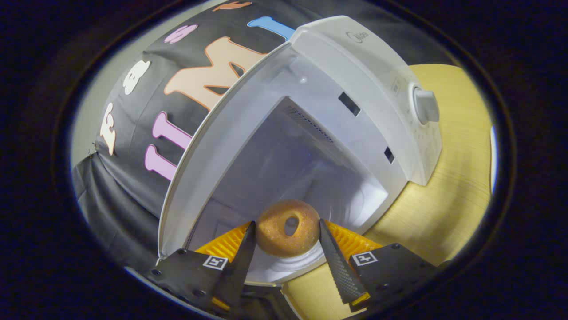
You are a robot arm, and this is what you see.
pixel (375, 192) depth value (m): 0.17
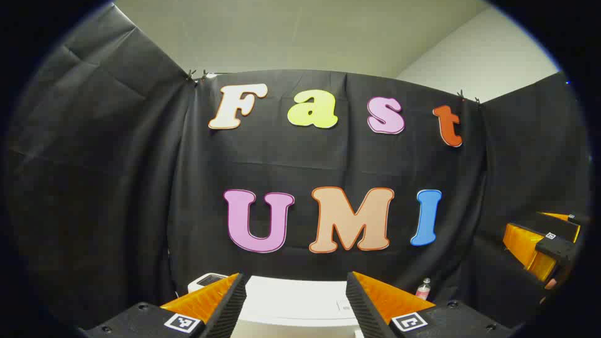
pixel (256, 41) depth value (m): 1.77
